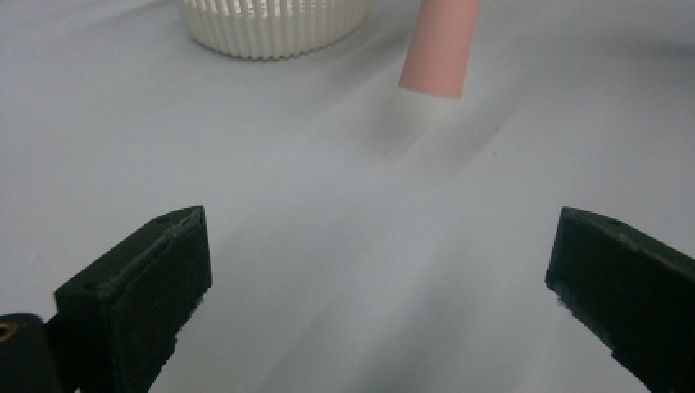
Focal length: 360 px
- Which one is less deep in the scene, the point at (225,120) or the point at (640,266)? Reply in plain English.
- Of the point at (225,120) and the point at (640,266), the lower depth value goes to the point at (640,266).
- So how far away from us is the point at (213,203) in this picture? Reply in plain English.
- The point at (213,203) appears at a camera distance of 6.7 in.
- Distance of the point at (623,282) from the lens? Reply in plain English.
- From where the picture was taken, the point at (623,282) is about 2.8 in away.
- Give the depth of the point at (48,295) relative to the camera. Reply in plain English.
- Relative to the camera, the point at (48,295) sits at a depth of 5.5 in.
